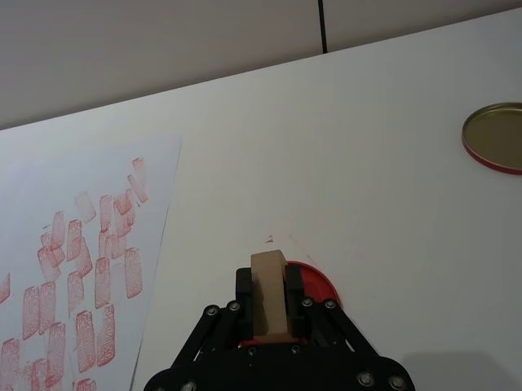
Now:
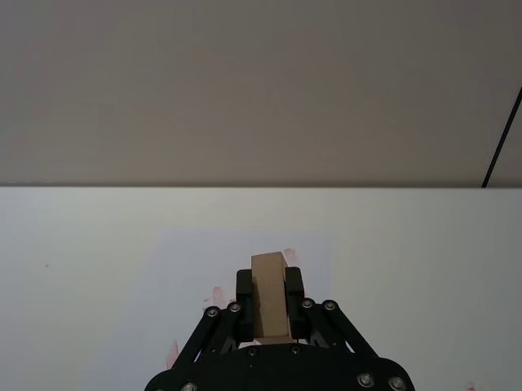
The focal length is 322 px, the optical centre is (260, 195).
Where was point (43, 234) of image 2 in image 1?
out of view
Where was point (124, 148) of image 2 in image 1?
out of view
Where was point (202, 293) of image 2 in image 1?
[31, 210]
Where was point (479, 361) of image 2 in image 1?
[286, 202]
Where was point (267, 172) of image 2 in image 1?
[98, 74]
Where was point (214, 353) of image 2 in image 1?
on the gripper
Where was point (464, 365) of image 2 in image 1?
[271, 209]
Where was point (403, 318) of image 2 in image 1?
[221, 182]
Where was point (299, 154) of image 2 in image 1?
[116, 42]
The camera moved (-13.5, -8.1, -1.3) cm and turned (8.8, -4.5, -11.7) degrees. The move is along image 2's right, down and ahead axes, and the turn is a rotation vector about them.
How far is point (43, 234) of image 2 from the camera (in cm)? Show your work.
Same point in image 1: out of view, so can't triangulate
Estimated depth ≈ 43.5 cm
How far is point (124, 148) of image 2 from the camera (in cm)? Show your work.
Same point in image 1: out of view, so can't triangulate
Estimated depth ≈ 42.0 cm
